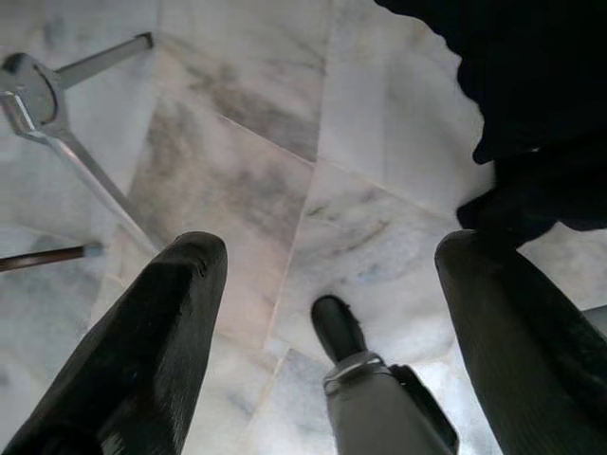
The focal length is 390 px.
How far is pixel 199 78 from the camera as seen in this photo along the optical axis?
0.68 m

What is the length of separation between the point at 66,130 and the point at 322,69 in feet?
1.37

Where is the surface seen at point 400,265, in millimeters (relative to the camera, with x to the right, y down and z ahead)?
(152, 62, 638)

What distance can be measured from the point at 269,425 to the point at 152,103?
1.931 ft

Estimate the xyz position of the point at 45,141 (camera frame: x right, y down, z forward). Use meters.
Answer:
(-0.260, -0.086, 0.378)

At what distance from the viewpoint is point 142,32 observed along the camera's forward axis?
69.2cm

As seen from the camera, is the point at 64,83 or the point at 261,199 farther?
the point at 261,199

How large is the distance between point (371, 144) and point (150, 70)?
414 millimetres

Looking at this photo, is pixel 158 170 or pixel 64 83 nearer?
pixel 64 83

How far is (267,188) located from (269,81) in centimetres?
18.6

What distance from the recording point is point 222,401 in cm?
64.3

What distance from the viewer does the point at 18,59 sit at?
14.45 inches

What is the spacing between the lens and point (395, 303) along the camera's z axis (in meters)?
0.64

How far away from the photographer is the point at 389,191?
64.5cm

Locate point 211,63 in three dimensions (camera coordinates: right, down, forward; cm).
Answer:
(-17.2, -29.1, 67.6)

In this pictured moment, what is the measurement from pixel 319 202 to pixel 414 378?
38.2 centimetres

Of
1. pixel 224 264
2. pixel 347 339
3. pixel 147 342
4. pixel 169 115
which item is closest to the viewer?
pixel 147 342

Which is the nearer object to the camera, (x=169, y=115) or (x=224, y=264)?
(x=224, y=264)

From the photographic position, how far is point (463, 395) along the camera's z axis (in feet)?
2.04

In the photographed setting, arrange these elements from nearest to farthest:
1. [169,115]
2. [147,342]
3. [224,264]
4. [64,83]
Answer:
[147,342] → [224,264] → [64,83] → [169,115]

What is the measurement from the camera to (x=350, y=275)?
64.2cm

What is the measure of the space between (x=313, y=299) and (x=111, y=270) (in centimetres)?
35.5

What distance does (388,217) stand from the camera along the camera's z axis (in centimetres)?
64.3
